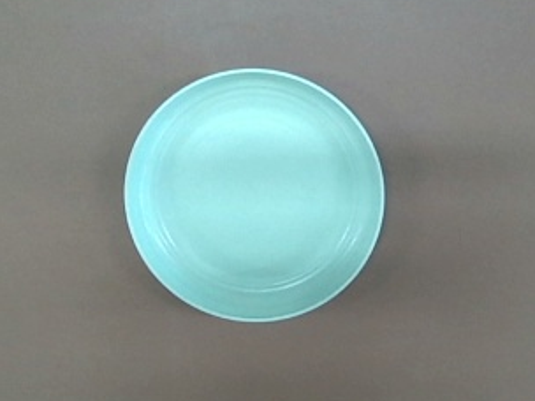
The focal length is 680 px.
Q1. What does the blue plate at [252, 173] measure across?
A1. about 7.8 in

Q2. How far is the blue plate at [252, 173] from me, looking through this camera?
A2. about 21.1 in

